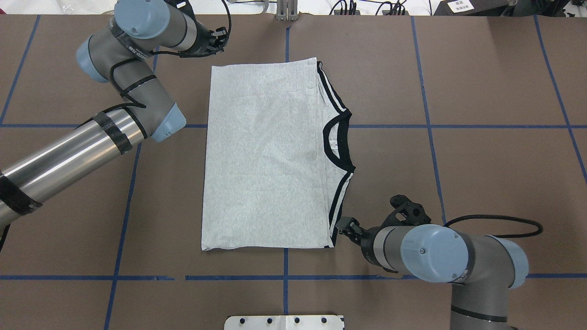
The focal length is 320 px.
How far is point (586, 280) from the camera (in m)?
0.764
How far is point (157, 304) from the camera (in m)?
0.733
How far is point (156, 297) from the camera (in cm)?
73.8
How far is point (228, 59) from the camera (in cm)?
97.9
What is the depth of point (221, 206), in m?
0.815
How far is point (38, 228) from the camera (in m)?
0.790
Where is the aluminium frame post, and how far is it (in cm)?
(286, 10), 99.1 cm
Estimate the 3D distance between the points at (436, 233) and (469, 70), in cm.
74.4
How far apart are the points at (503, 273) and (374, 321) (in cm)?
35.4
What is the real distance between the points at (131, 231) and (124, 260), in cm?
6.8
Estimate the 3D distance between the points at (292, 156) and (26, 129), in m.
0.742
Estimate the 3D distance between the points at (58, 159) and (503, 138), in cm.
103.4
